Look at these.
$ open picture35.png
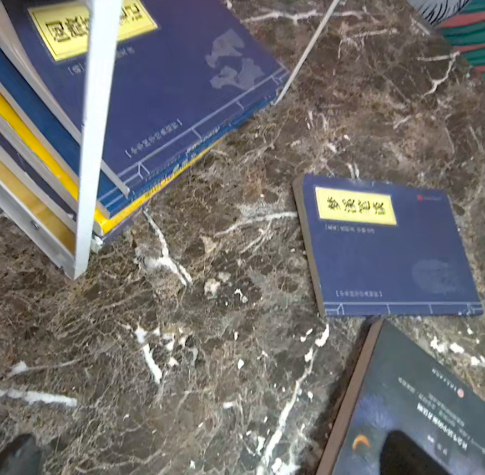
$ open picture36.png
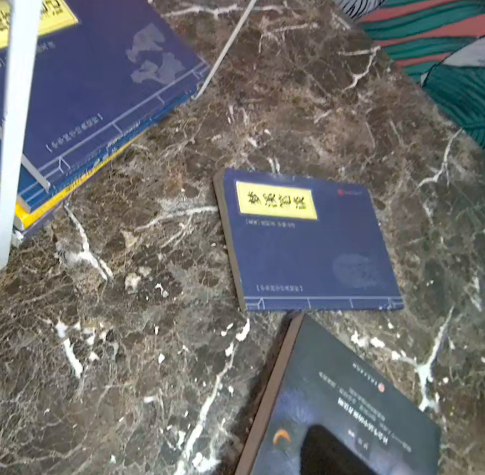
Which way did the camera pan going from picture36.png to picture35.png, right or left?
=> Left
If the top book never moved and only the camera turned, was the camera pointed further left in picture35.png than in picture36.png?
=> Yes
